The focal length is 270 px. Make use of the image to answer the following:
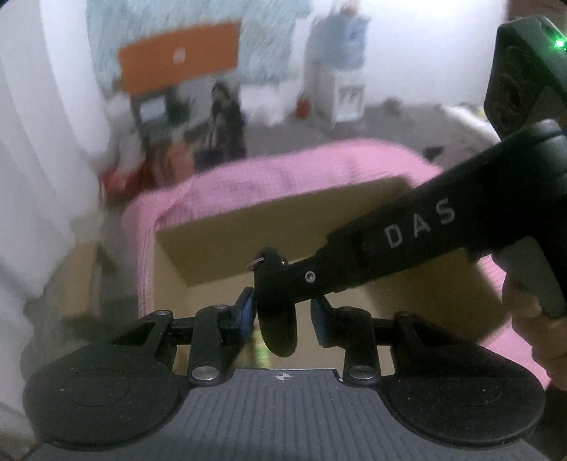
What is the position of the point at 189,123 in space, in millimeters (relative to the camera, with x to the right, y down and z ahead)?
(-372, -438, 927)

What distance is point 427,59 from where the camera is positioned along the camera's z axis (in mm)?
1525

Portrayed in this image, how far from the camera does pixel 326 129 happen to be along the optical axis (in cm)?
150.6

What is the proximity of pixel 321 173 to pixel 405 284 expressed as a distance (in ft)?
0.81

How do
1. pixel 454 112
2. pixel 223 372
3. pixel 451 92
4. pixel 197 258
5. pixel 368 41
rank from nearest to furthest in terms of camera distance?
pixel 223 372
pixel 197 258
pixel 454 112
pixel 368 41
pixel 451 92

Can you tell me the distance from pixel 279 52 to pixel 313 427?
5.631ft

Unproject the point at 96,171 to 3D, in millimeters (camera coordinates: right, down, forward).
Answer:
(-898, -307, 1011)

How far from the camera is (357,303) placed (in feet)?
1.03

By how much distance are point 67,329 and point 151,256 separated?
2.901 ft

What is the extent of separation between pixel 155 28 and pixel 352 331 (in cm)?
159.0

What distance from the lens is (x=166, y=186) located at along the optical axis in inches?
41.70

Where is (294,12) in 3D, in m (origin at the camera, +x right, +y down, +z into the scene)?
(0.059, -1.313, 1.153)

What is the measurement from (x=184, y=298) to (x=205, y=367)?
0.870ft

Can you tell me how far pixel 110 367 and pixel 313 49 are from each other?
1789 mm

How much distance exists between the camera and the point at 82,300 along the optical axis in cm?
60.6

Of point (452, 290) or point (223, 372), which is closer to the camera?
point (223, 372)

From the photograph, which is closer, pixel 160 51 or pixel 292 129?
pixel 160 51

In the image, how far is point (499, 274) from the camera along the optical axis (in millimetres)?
331

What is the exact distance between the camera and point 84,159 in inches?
35.42

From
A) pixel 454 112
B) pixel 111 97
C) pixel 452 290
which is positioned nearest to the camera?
pixel 452 290

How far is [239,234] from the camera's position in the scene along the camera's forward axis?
0.999 feet

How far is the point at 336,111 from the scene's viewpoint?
1537 millimetres

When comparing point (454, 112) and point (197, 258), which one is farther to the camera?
point (454, 112)
